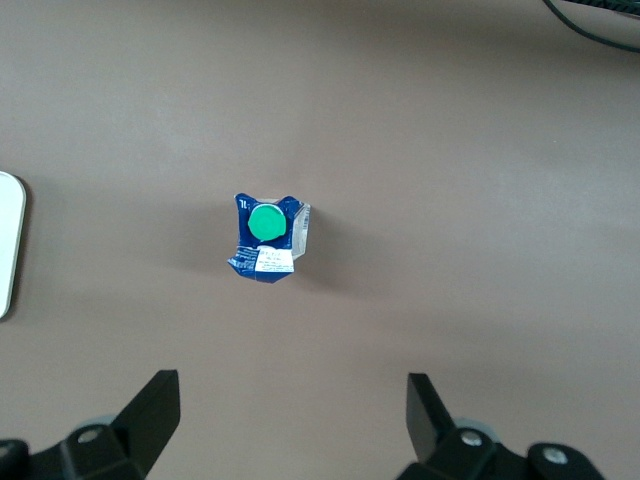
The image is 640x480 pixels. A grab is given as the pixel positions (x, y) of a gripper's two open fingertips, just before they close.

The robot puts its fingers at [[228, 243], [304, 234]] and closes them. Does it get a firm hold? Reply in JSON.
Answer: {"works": true}

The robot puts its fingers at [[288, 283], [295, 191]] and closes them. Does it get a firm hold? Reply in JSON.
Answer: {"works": true}

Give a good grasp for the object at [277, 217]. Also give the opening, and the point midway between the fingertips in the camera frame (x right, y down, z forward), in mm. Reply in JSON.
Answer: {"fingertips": [[232, 235], [305, 240]], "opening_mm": 71, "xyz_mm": [-52, -3, 375]}

